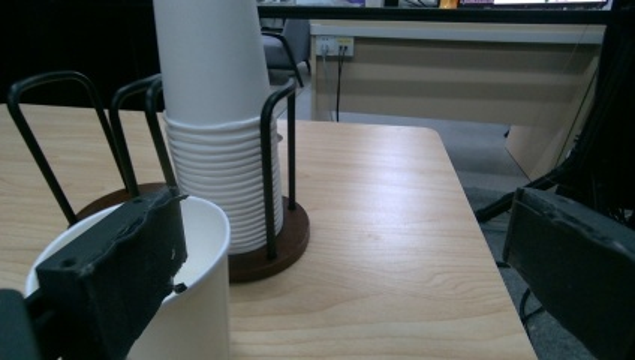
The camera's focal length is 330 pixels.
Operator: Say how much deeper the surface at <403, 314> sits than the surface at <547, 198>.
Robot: ~5.4 inches
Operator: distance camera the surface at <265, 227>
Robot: ~9.0 inches
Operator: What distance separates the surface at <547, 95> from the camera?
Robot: ~55.4 inches
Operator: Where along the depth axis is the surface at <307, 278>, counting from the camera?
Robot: ~9.4 inches
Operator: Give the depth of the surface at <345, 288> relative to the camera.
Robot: ~9.1 inches
